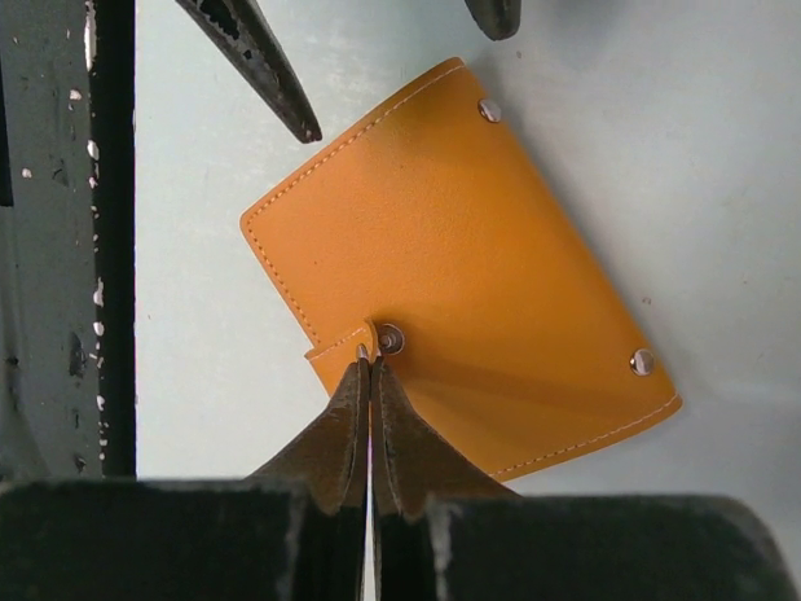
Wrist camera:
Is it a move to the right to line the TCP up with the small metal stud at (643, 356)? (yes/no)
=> yes
